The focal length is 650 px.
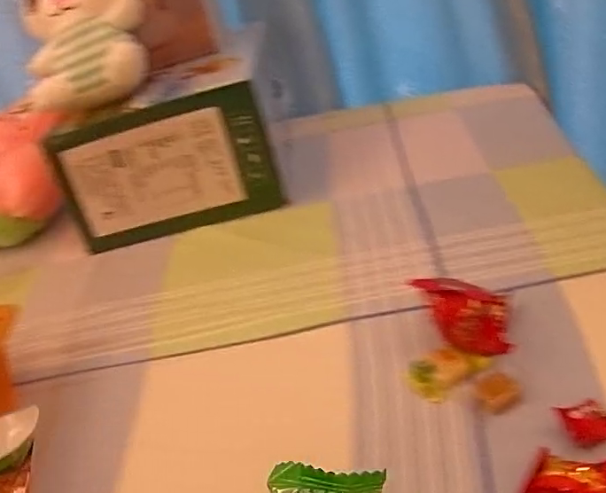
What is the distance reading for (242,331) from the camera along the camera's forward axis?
47.4 cm

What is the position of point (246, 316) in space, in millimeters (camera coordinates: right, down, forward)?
(-41, 51, 486)

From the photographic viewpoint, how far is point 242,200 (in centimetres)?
60.8

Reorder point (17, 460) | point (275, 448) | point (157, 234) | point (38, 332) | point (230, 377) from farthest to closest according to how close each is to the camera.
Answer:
point (157, 234)
point (38, 332)
point (230, 377)
point (275, 448)
point (17, 460)

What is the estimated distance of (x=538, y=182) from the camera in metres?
0.552

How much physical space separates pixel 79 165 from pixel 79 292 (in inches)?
4.58

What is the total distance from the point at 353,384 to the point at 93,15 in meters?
0.405

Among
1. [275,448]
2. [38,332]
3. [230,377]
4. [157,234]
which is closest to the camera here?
[275,448]

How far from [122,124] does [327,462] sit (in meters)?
0.359

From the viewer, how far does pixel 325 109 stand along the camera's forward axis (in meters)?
0.838

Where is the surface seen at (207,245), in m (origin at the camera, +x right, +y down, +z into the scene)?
(-0.084, -0.002, 0.591)

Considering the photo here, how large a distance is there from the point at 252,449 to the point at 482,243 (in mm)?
237

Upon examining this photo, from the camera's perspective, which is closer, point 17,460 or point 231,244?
point 17,460

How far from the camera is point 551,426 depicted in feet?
1.104

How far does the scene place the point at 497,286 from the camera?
446 mm

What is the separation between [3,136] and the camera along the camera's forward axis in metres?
0.676

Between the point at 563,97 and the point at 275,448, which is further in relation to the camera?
the point at 563,97

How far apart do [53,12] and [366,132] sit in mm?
349

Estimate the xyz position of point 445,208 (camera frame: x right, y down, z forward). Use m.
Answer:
(0.117, -0.033, 0.546)

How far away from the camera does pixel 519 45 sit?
2.406 ft

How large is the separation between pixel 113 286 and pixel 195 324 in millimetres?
119

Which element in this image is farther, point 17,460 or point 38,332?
point 38,332

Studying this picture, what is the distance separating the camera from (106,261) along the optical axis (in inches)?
24.27
